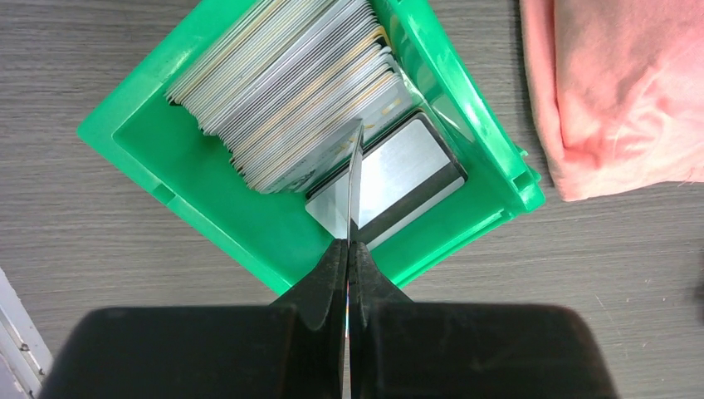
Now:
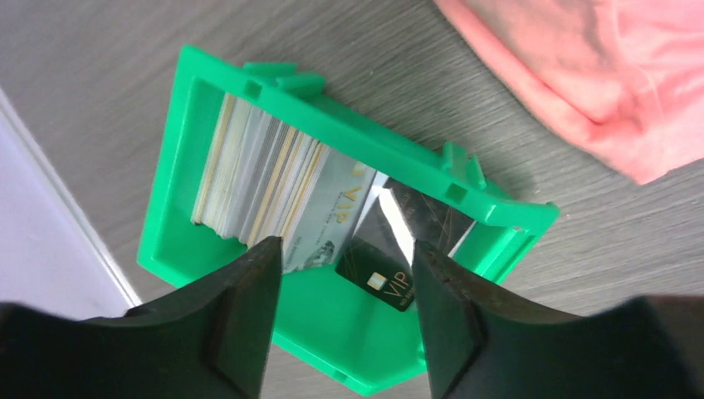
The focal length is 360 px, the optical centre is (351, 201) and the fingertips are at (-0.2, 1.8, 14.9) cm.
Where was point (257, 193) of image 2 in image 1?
[284, 94]
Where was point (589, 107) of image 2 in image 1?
[570, 134]
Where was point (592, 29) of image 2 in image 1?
[631, 81]
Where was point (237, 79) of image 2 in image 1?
out of view
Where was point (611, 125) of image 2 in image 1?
[576, 153]
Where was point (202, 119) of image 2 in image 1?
out of view
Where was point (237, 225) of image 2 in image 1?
[231, 124]
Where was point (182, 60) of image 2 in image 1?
out of view
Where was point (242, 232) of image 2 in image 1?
[234, 134]
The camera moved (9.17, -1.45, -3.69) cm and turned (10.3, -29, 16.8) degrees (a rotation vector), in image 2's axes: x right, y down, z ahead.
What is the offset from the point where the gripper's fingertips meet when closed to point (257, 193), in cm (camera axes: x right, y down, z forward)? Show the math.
In image 1: (284, 94)
Lens distortion: small
Corrected for the turn = (284, 94) rotated by (-10.3, 29, -16.8) degrees = (449, 157)
Disparity in x = 449 - 257 = 192 px
Pixels from centre = 449 - 351 = 98 px
Depth = (focal length × move right - pixels from centre × move ahead) / disparity = (360 × 9.17 - 98 × (-3.69)) / 192 = (3301.2 - (-361.62)) / 192 = 3662.82 / 192 = 19.1 cm
Right of the camera = (x - centre x) × depth / focal length = (257 - 351) × 19.1 / 360 = -5.0 cm
Down from the camera = (y - centre y) × depth / focal length = (193 - 201) × 19.1 / 360 = -0.4 cm
Offset = (right, down, depth) - fingertips = (-5.0, -0.4, 19.1) - (-0.2, 1.8, 14.9) = (-4.8, -2.2, 4.2) cm
Is that point where the fingertips would close? no
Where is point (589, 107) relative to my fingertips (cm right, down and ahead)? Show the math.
In image 1: (570, 134)
Lens distortion: small
Corrected for the turn = (570, 134) rotated by (-10.3, 29, -16.8) degrees = (901, 45)
Disparity in x = 901 - 589 = 312 px
Pixels from centre = 901 - 351 = 550 px
Depth = (focal length × move right - pixels from centre × move ahead) / disparity = (360 × 9.17 - 550 × (-3.69)) / 312 = (3301.2 - (-2029.5)) / 312 = 5330.7 / 312 = 17.1 cm
Right of the camera ≈ 11.5 cm
Down from the camera ≈ -4.5 cm
Offset = (right, down, depth) - fingertips = (11.5, -4.5, 17.1) - (-0.2, 1.8, 14.9) = (11.7, -6.3, 2.2) cm
Is that point where the fingertips would close? no
